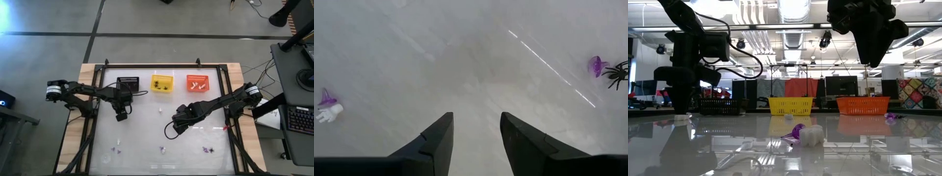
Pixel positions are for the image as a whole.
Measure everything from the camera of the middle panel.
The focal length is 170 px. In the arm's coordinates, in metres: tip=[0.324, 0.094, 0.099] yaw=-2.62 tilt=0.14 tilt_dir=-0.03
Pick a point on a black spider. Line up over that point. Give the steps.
Black spider: at (618, 74)
Where the gripper would land: (483, 85)
Offset right in the image ≈ 0.152 m
Offset up in the image ≈ 0.015 m
Image right, in the arm's axes = (cos(yaw), sin(yaw)) = (cos(-2.62), sin(-2.62)) = (-0.867, -0.498)
Image up, in the arm's axes = (-sin(yaw), cos(yaw)) = (0.498, -0.867)
Move = offset right · image right + offset up · image up = 0.152 · (-0.867, -0.498) + 0.015 · (0.498, -0.867) = (-0.124, -0.089) m
Target = tip + move = (0.324, 0.094) + (-0.124, -0.089) = (0.200, 0.005) m
Distance to move = √((-0.124)² + (-0.089)²) = 0.153 m
Lined up before moving (within 0.02 m)? 0.153 ≥ 0.02, so no
